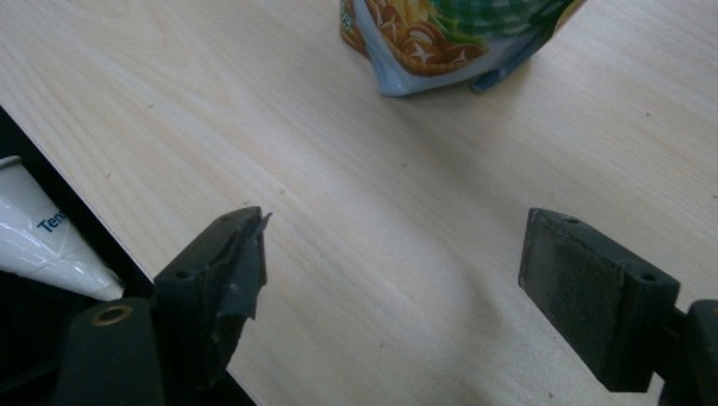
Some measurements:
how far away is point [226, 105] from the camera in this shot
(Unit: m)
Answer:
0.15 m.
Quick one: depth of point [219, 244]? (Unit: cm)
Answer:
7 cm.
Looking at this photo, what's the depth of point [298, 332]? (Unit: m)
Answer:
0.11 m.
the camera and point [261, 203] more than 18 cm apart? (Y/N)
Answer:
N.
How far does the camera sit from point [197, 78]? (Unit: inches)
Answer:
6 in.
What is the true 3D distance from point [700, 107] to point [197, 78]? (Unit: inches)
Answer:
8 in.
